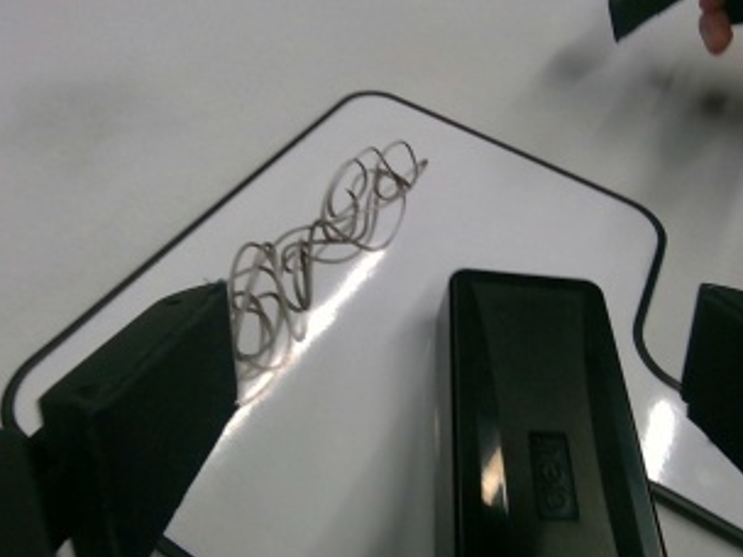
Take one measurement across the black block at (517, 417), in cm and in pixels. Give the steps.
True size ≈ 4.8 cm
Endpoints: (450, 417), (631, 417)
Size in pixels = 631 - 450 = 181 px
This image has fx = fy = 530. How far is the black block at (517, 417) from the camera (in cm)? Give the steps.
Depth = focal length * true size / size in pixels = 530 * 4.8 / 181 = 14.1 cm
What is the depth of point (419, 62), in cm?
29.3
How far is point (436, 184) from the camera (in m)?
0.228
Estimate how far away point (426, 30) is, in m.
0.315
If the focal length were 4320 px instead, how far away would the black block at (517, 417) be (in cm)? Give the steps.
Depth = focal length * true size / size in pixels = 4320 * 4.8 / 181 = 114.6 cm
